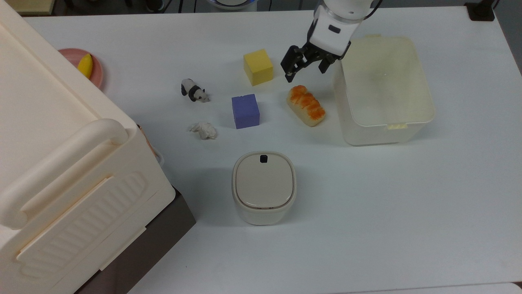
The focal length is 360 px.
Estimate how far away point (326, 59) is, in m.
0.821
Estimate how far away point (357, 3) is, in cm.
60.5
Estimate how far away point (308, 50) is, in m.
0.731
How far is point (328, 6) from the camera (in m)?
0.629
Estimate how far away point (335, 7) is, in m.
0.621
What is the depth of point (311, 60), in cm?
75.4
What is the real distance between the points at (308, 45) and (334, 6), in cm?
11.6
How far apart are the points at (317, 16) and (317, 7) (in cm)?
2.4
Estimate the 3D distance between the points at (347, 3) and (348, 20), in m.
0.032
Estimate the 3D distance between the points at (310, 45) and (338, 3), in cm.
12.0
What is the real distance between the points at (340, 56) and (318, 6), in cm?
18.3
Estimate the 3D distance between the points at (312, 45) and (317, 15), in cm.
7.5
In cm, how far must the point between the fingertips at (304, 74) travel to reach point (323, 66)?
4.6
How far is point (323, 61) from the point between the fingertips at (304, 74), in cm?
5.0
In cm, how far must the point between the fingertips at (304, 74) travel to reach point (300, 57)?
6.9
